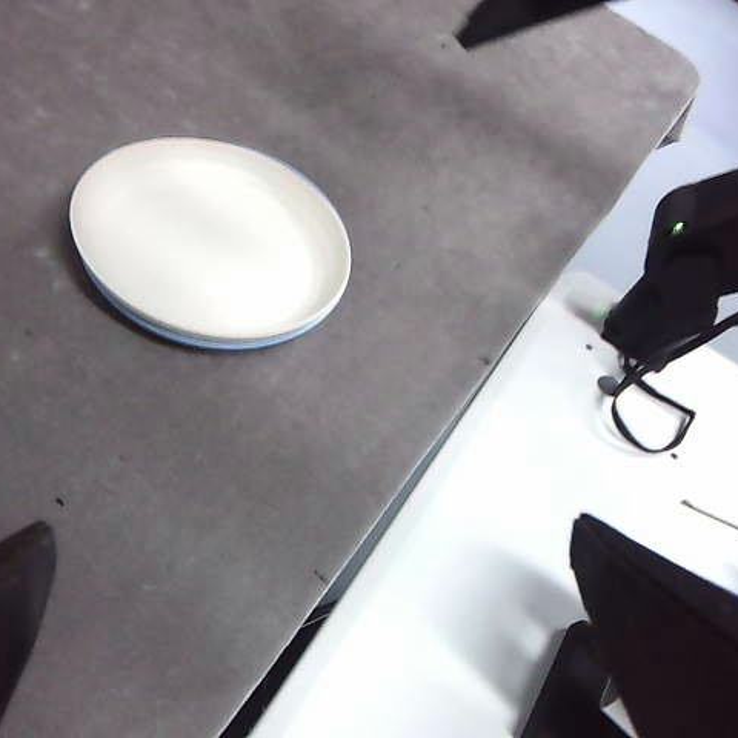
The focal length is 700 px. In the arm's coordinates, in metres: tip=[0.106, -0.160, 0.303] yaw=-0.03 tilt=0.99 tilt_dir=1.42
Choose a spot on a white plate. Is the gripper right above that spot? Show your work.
White plate: at (203, 237)
Where the gripper would land: below the picture
Offset right in the picture ≈ -0.038 m
Offset up in the picture ≈ 0.343 m
Picture right, in the arm's axes = (cos(yaw), sin(yaw)) = (cos(-0.03), sin(-0.03)) = (1.000, -0.030)
Picture up, in the arm's axes = (-sin(yaw), cos(yaw)) = (0.030, 1.000)
Move = offset right × picture right + offset up × picture up = -0.038 × (1.000, -0.030) + 0.343 × (0.030, 1.000) = (-0.028, 0.344) m
Goal = tip + move = (0.106, -0.160) + (-0.028, 0.344) = (0.078, 0.184) m
Distance to move = √((-0.028)² + 0.344²) = 0.345 m
Lined up (within 0.02 m)? 0.345 ≥ 0.02, so no
